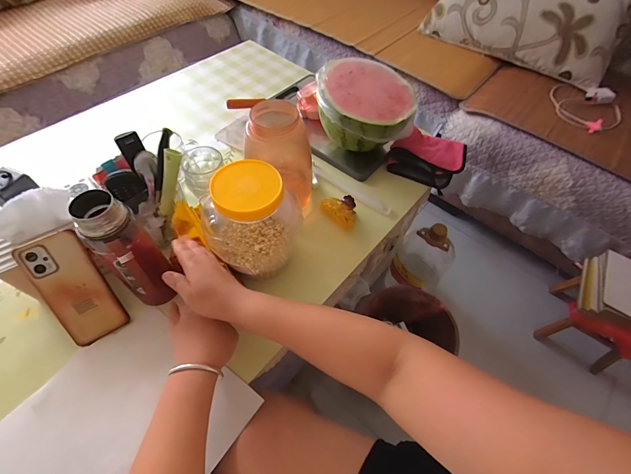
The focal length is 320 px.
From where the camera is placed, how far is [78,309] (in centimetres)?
47.6

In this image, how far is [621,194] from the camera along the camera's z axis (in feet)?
2.713

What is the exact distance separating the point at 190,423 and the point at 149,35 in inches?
54.84

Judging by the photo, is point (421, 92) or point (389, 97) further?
point (421, 92)

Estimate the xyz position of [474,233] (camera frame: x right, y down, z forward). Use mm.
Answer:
(621, -13, 1227)

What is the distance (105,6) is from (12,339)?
4.456 ft

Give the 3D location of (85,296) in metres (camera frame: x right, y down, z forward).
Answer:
(-0.339, 0.088, 0.477)

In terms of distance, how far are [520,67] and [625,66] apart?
39.6 cm

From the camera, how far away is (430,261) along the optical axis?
1.024 metres

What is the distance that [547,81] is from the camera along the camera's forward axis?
101.1 cm

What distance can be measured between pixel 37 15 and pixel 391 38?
1341mm

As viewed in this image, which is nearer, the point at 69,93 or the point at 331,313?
the point at 331,313

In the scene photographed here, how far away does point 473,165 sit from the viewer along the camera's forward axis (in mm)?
1009

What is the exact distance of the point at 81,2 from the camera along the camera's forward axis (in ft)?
4.225

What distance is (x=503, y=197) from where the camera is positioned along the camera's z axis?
3.374ft

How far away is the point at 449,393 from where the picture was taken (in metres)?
0.286

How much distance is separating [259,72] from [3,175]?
0.651m

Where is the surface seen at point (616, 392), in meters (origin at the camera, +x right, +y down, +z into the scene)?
(0.935, 0.483, 0.960)

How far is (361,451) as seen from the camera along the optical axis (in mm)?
463

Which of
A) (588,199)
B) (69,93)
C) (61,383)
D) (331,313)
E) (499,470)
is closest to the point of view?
(499,470)

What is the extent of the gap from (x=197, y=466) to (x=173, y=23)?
1482 millimetres

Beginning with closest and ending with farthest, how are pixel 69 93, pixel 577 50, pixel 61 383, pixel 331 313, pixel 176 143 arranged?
1. pixel 331 313
2. pixel 61 383
3. pixel 176 143
4. pixel 577 50
5. pixel 69 93

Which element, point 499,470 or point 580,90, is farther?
point 580,90
